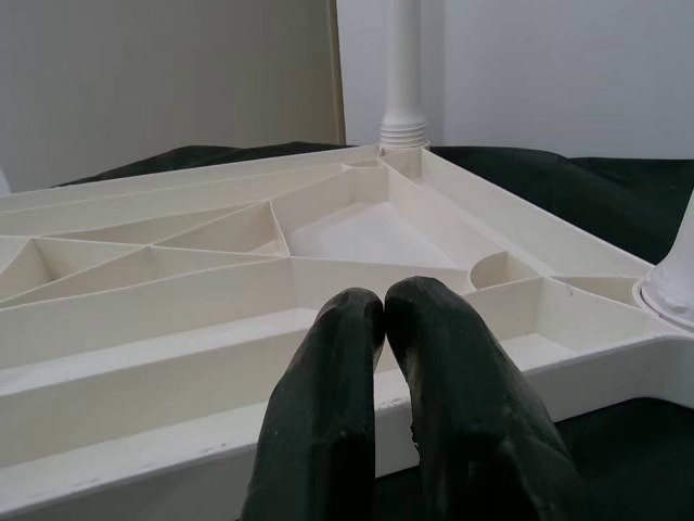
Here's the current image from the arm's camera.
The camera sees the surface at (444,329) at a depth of 7.3 cm.
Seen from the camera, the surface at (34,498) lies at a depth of 10.3 cm.
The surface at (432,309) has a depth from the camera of 7.9 cm.
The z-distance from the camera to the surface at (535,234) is 24.4 cm.
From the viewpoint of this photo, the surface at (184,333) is 21.4 cm away.
